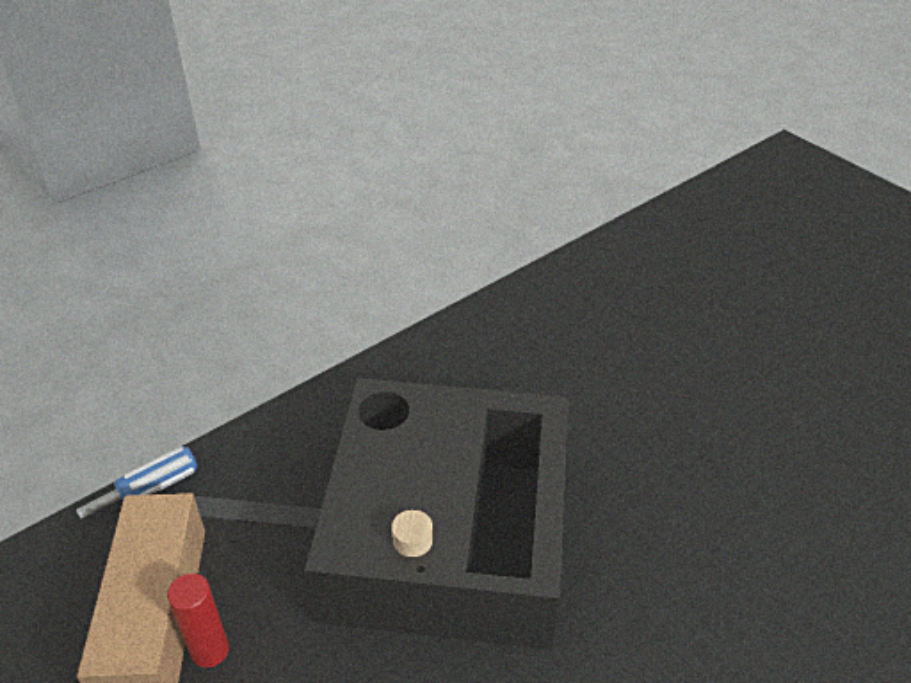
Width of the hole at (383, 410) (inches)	1.8
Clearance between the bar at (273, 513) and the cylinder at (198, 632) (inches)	4.1
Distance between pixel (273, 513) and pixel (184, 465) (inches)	3.7
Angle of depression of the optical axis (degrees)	44
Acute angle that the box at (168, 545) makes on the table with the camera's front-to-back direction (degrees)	3
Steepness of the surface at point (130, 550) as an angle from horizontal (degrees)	0
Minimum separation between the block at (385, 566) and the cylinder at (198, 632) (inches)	2.7
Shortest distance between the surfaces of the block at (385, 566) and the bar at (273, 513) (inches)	0.7
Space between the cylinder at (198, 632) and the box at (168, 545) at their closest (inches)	0.2
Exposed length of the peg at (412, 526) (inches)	0.7
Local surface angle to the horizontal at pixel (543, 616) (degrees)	90
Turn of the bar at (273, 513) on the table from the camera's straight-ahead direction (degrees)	83
